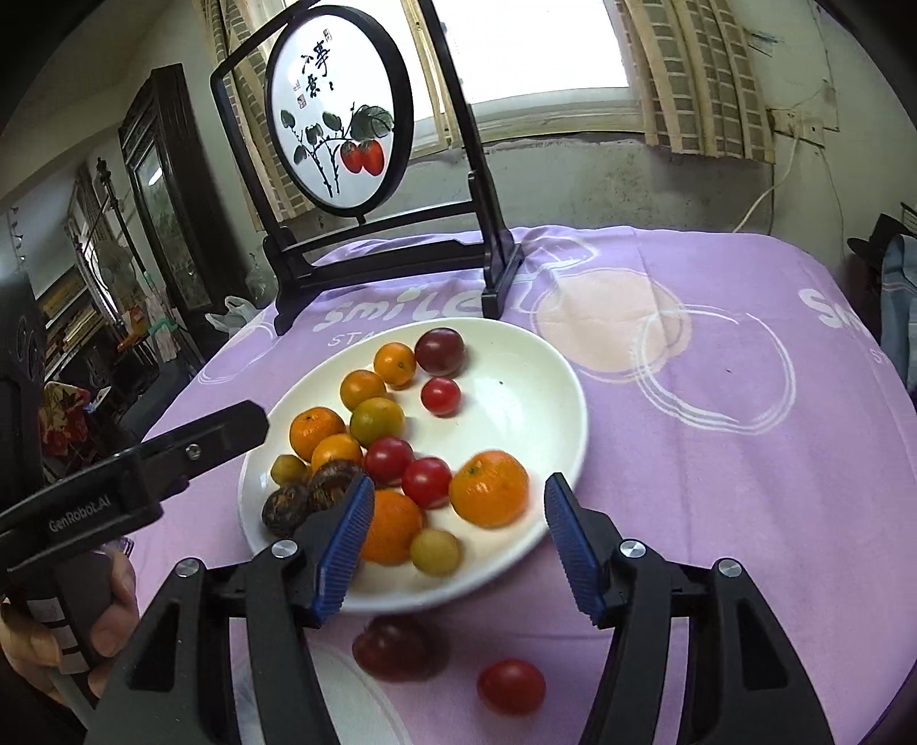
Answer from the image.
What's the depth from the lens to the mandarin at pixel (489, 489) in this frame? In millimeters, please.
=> Close to 176 mm.
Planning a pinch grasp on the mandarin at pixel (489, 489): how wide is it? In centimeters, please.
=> Close to 4.3 cm.
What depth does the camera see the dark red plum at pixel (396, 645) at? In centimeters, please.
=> Looks like 12.9 cm.
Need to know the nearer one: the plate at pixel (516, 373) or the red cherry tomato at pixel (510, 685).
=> Closer: the red cherry tomato
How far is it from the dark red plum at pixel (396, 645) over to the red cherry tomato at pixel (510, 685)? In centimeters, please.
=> I get 5.5 cm.
